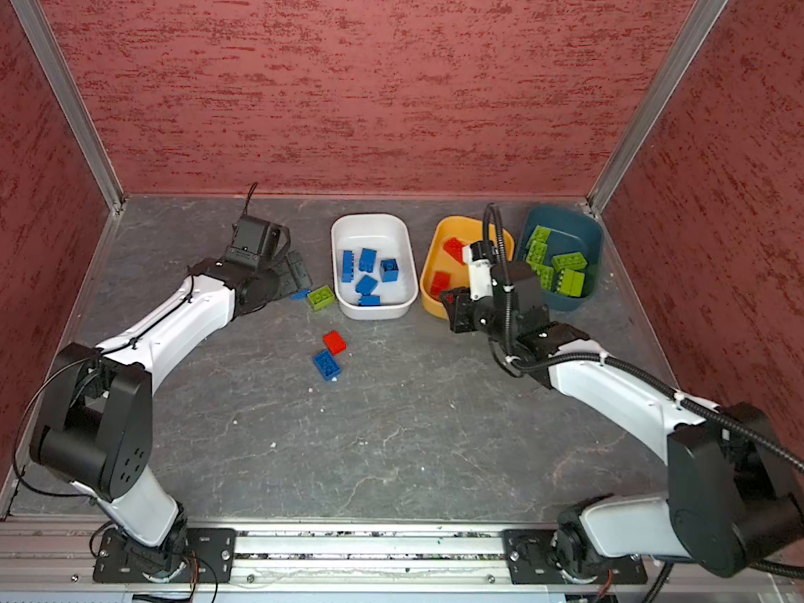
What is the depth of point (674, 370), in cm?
101.3
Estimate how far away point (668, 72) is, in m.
0.986
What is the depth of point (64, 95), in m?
1.025
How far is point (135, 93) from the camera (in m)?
1.049
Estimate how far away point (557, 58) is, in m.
0.984
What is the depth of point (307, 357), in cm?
96.7
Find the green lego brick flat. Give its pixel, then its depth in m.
(570, 261), 1.098 m
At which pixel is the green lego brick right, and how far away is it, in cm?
(540, 239), 113.6 cm
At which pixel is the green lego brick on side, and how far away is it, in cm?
(571, 283), 104.4 cm
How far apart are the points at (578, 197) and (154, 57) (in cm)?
104.2
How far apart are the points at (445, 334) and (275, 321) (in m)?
0.343
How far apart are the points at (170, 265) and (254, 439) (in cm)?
44.1
